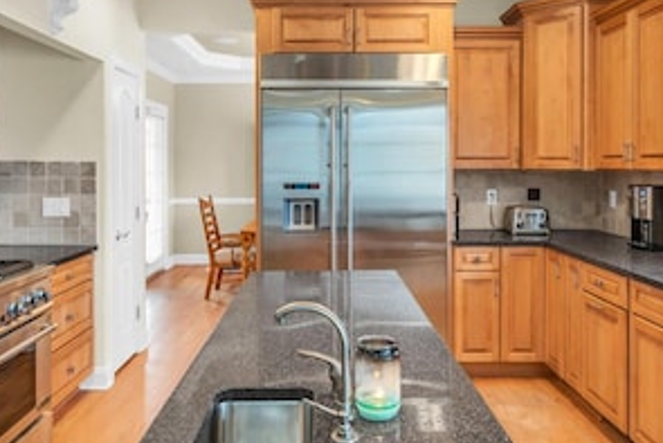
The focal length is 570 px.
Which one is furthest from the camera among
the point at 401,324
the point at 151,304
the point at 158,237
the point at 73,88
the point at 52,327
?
the point at 158,237

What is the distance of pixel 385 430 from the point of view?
46.6 inches

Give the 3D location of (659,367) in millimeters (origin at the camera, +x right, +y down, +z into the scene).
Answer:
(1405, 609, 2536)

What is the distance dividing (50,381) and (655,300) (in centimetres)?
288

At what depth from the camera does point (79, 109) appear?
138 inches

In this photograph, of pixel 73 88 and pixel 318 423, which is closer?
pixel 318 423

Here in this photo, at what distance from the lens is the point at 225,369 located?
1.51m

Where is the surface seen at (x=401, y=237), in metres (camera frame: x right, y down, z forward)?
(0.44, 0.08, 3.66)

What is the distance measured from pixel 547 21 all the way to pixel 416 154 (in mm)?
1247

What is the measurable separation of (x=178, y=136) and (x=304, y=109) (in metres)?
4.74

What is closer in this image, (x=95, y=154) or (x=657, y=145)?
(x=657, y=145)

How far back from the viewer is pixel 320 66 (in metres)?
3.54

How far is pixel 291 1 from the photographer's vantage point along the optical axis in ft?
11.6

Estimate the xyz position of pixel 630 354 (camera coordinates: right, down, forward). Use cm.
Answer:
(140, 60, 277)

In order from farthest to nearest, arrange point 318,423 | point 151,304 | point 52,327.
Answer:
1. point 151,304
2. point 52,327
3. point 318,423

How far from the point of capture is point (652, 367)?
2.59 metres

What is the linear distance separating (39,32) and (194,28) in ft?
4.98

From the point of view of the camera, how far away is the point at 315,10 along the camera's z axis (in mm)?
3567

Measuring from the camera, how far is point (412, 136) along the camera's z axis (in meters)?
3.59

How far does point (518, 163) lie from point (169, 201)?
512 cm

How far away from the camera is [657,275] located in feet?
8.35

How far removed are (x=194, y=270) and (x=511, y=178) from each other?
4.75 metres
